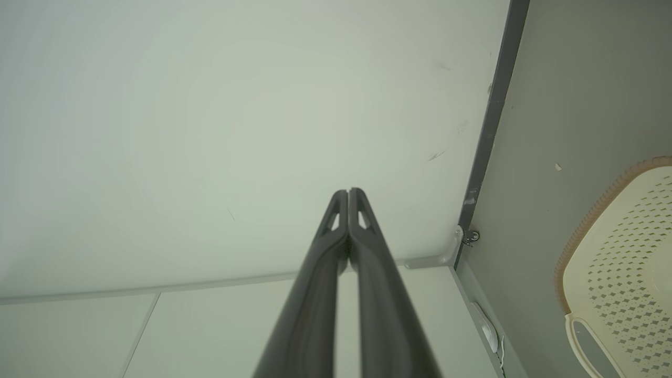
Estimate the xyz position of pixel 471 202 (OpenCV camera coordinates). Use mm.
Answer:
(463, 52, 892)

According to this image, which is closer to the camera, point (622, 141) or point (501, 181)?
point (622, 141)

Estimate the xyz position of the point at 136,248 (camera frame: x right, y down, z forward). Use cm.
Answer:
(-71.4, 21.7, 91.3)

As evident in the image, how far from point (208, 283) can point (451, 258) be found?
0.957 m

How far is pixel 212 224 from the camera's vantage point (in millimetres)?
875

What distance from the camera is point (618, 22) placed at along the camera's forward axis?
0.381 metres

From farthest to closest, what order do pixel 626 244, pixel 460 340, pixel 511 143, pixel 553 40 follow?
pixel 460 340
pixel 511 143
pixel 553 40
pixel 626 244

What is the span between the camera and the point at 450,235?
99.2 cm

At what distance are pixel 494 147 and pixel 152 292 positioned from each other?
1341mm

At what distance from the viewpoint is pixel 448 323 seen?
2.804 ft

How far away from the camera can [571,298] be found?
0.388m

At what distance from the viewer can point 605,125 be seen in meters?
0.432

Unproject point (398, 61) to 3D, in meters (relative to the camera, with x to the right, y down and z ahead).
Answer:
(0.144, -0.292, 0.602)

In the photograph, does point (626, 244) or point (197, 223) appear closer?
point (626, 244)

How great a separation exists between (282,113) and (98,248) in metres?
0.860

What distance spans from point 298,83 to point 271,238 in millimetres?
550

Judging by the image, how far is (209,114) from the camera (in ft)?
2.121

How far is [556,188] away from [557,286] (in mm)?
256

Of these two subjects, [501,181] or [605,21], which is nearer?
[605,21]

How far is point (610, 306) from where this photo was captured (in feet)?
1.222

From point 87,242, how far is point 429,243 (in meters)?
1.239

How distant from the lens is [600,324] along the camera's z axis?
0.364m

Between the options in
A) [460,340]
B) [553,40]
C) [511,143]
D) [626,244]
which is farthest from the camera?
[460,340]
